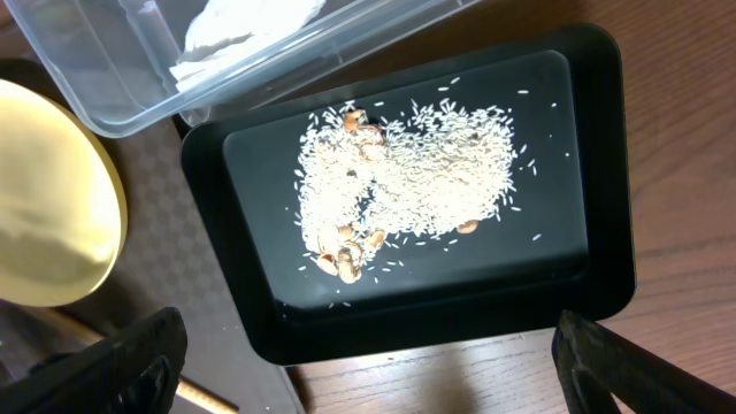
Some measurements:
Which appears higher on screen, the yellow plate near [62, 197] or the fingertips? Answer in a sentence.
The yellow plate near [62, 197] is higher in the photo.

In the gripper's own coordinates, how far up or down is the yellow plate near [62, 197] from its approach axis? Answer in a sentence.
In the end effector's frame, the vertical correction needed to align with the yellow plate near [62, 197] is 49 millimeters down.

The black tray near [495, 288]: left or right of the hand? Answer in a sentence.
Aligning the TCP with the black tray near [495, 288] requires a shift to the right.

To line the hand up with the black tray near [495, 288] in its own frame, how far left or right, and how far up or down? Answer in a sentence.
The alignment correction needed for the black tray near [495, 288] in the gripper frame is 101 millimeters right and 108 millimeters down.

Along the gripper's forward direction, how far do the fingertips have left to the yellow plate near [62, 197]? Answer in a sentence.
Only counting the approach direction, the yellow plate near [62, 197] is forward of the fingertip plane by 207 millimeters.

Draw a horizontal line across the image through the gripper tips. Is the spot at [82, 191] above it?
Yes.

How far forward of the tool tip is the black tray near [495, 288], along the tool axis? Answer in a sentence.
The approach-axis offset between the TCP and the black tray near [495, 288] is 167 millimeters.

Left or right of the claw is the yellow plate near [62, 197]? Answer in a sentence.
To center on the yellow plate near [62, 197], the arm must translate left.

